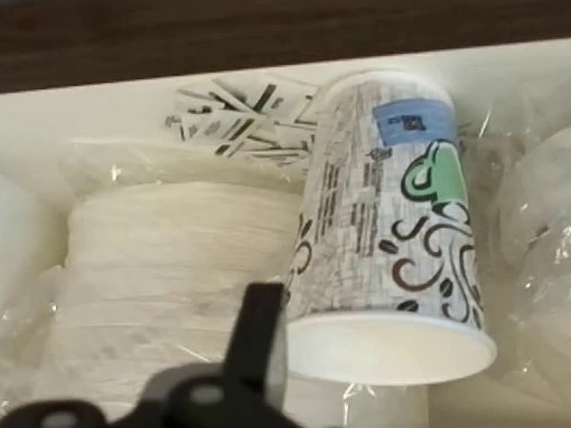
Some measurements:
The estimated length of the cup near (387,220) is 128 millimetres.
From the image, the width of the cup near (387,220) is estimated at 67 millimetres.
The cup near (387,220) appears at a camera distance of 303 millimetres.
